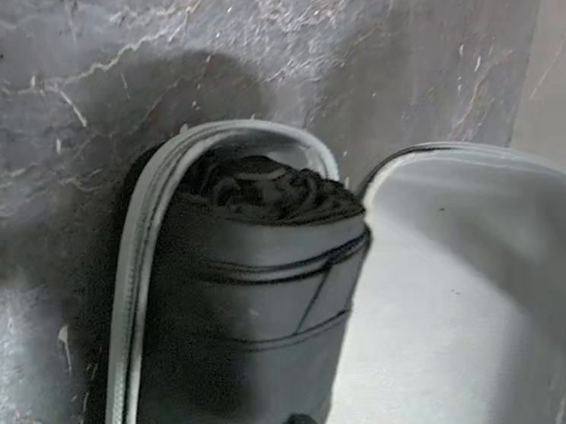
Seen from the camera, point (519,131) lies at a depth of 0.609 m.
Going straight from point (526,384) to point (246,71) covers 0.127 m.
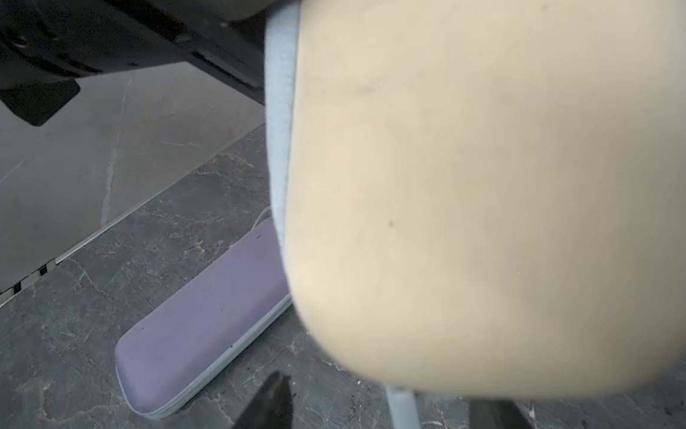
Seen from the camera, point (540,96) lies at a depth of 0.065 m.
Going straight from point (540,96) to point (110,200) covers 0.623 m.
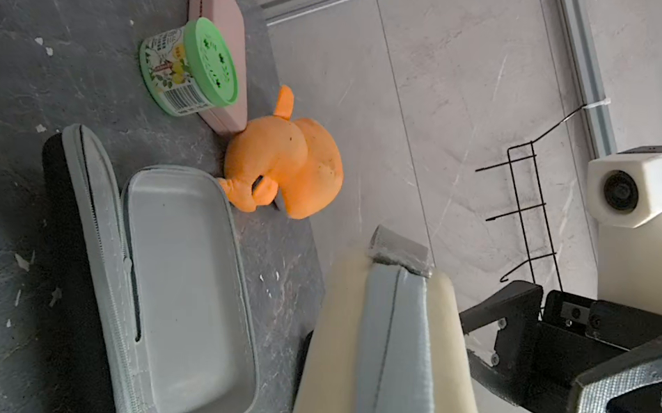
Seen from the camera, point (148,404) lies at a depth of 0.311 m.
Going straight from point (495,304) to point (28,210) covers 0.253 m.
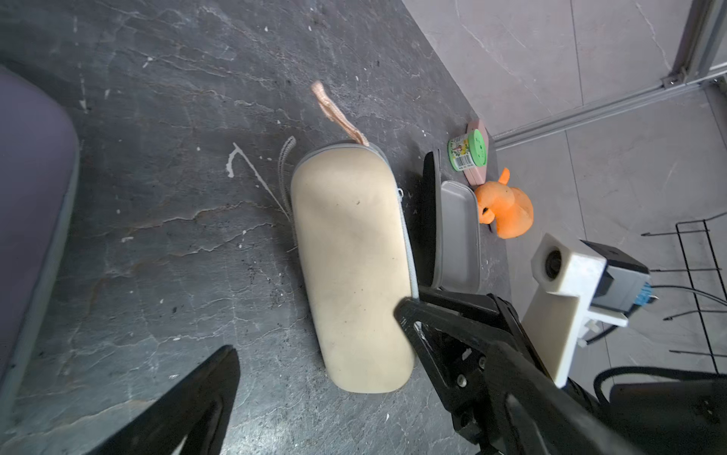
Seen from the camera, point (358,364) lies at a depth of 0.195 m.
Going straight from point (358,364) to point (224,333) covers 0.098 m.
